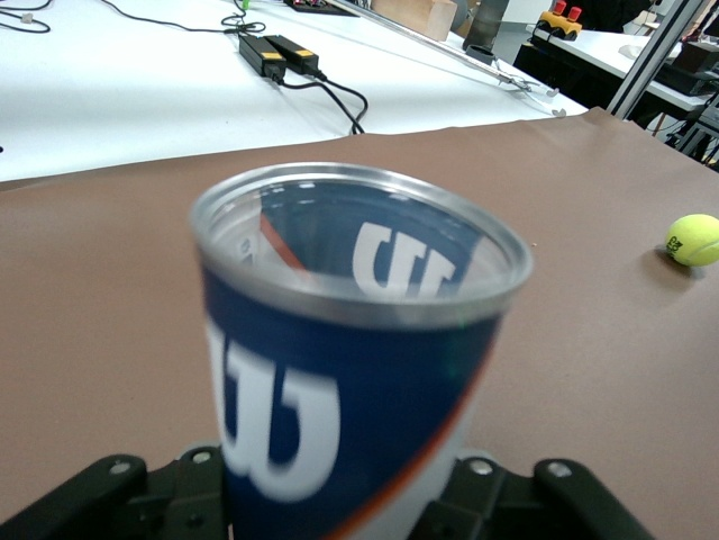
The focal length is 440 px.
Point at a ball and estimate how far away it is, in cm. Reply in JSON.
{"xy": [692, 236], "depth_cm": 53.5}
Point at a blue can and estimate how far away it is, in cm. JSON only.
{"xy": [318, 461], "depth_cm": 9.6}
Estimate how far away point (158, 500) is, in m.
0.106
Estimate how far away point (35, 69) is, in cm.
55.5
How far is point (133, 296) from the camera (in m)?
0.333
